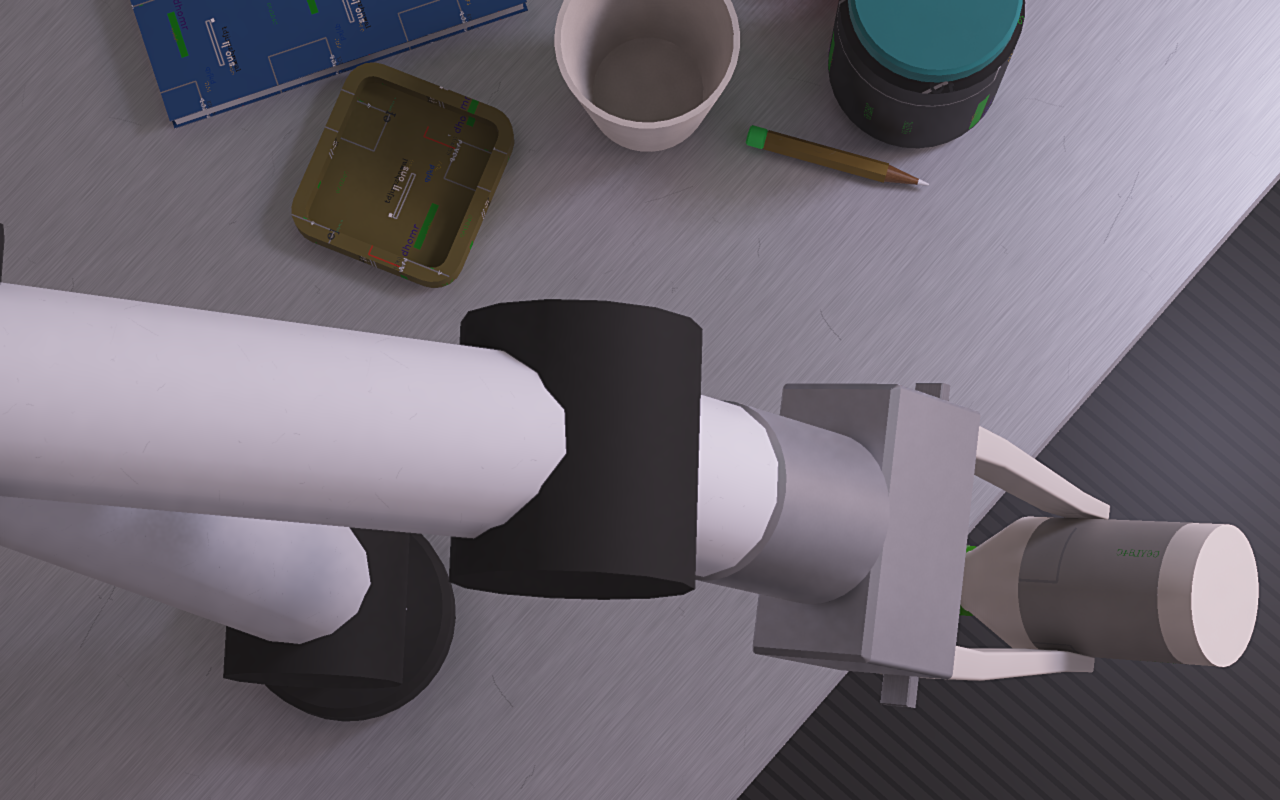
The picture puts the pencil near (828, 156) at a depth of 1.4 m.
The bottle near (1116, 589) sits 1.1 m from the camera.
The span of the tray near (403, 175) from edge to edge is 0.1 m.
